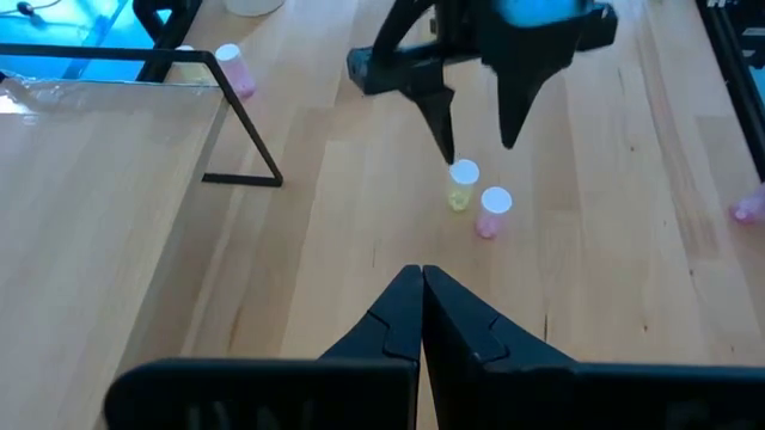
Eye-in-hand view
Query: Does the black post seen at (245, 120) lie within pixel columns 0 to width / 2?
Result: Yes
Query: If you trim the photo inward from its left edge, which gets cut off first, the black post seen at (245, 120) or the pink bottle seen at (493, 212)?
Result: The black post
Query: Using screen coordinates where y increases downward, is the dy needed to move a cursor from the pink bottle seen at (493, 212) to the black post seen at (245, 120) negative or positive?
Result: Negative
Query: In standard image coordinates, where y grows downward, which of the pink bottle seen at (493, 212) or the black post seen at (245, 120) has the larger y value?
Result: The pink bottle
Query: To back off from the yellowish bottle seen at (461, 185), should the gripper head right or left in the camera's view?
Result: Left
